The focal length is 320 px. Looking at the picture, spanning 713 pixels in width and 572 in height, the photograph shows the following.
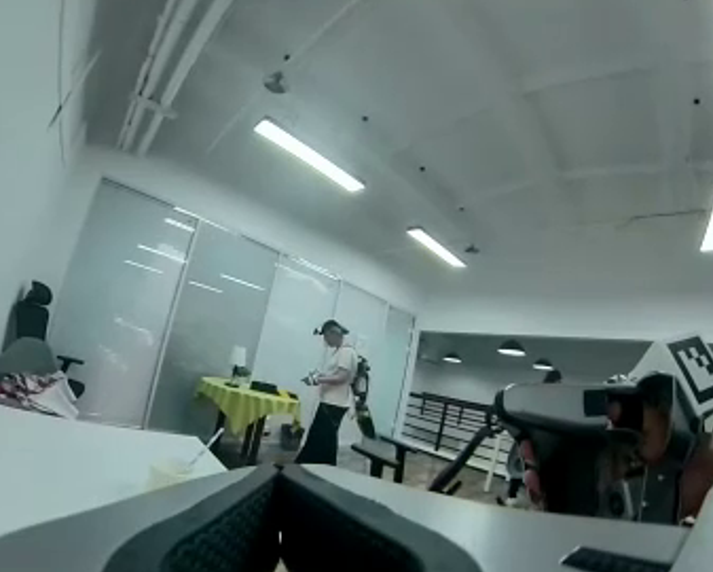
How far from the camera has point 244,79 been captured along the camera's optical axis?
2565mm

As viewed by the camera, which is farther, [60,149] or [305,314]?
[305,314]

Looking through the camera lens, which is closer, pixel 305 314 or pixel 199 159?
pixel 199 159

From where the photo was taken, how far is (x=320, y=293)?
4069 mm

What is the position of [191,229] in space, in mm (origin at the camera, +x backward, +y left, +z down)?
(-2884, 1618, -594)

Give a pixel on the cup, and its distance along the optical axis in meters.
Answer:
(170, 469), 0.418 meters

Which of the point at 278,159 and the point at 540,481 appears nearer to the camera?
the point at 540,481

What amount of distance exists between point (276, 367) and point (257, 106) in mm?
2814

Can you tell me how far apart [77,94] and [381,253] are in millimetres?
4312

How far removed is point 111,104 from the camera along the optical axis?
89.34 inches

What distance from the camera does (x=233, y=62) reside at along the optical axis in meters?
2.299

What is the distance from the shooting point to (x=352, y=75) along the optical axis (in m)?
2.735

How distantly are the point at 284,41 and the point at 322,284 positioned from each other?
2.731 m

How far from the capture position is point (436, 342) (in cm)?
664.1

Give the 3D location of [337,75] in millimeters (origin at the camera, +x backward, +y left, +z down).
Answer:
(-2733, 92, -1952)

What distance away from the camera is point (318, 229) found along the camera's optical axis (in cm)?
412.8

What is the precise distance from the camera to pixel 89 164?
2138 millimetres

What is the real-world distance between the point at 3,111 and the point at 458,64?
307.9cm
